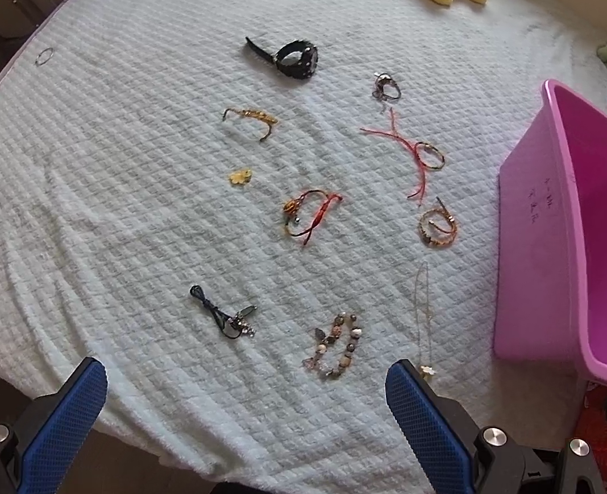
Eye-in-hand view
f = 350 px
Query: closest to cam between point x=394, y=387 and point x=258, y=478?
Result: point x=394, y=387
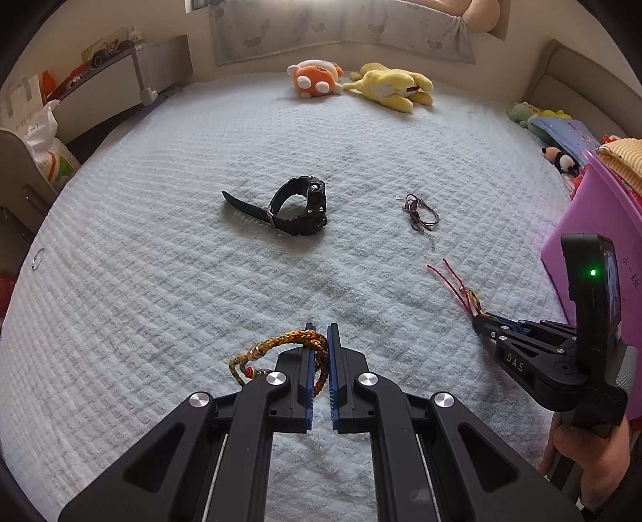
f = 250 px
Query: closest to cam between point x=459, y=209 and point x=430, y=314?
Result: point x=430, y=314
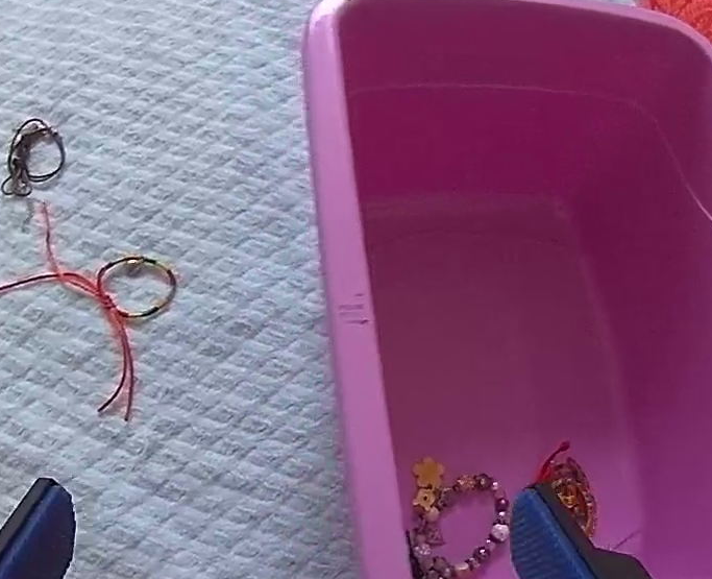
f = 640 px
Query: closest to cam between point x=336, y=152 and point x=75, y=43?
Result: point x=336, y=152
